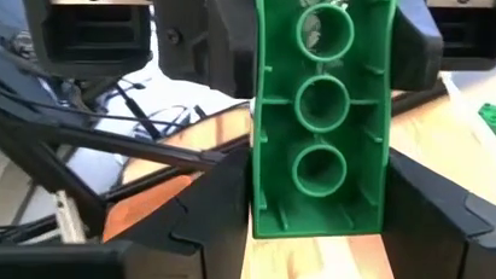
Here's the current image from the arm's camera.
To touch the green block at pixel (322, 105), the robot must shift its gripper 0 centimetres to the right, 2 centimetres up and 0 centimetres back.
